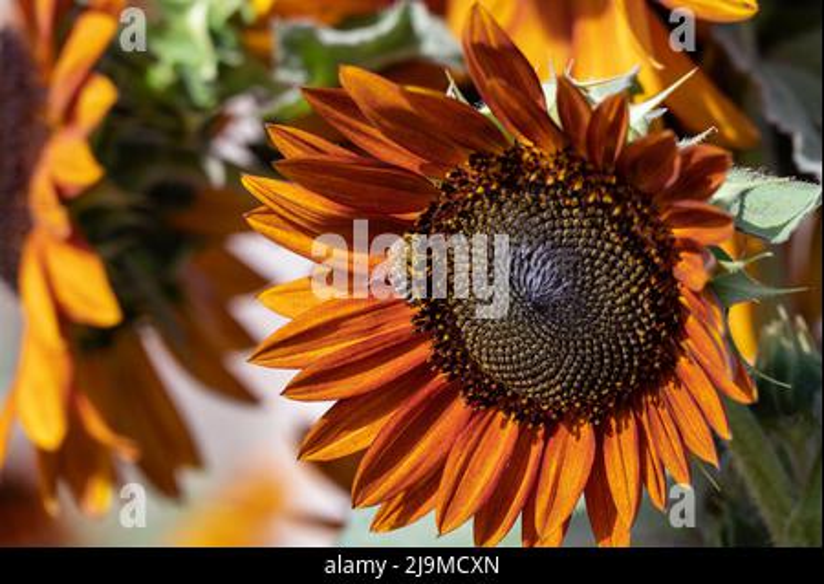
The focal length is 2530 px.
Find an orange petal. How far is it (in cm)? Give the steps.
Location: (422, 118)
Endpoints: (341, 81), (497, 151)
Apparent size = √((497 − 341)² + (151 − 81)²) = 171 px
Physical size ≈ 3.9 cm
Distance = focal length × physical size ÷ apparent size = 2530 × 3.9 ÷ 171 = 57.7 cm
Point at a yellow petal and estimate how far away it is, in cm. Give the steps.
Location: (79, 59)
Endpoints: (50, 116), (103, 13)
Apparent size = √((103 − 50)² + (116 − 13)²) = 116 px
Physical size ≈ 3.4 cm
Distance = focal length × physical size ÷ apparent size = 2530 × 3.4 ÷ 116 = 74.2 cm
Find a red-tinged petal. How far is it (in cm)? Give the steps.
Location: (361, 183)
Endpoints: (275, 165), (433, 198)
Apparent size = √((433 − 275)² + (198 − 165)²) = 161 px
Physical size ≈ 3.8 cm
Distance = focal length × physical size ÷ apparent size = 2530 × 3.8 ÷ 161 = 59.7 cm
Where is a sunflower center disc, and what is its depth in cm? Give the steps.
Location: (557, 288)
Endpoints: (509, 149), (597, 420)
Apparent size = √((597 − 509)² + (420 − 149)²) = 285 px
Physical size ≈ 6.7 cm
Distance = focal length × physical size ÷ apparent size = 2530 × 6.7 ÷ 285 = 59.5 cm
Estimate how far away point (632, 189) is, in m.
0.582
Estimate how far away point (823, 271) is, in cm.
72.0
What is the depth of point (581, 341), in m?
0.602
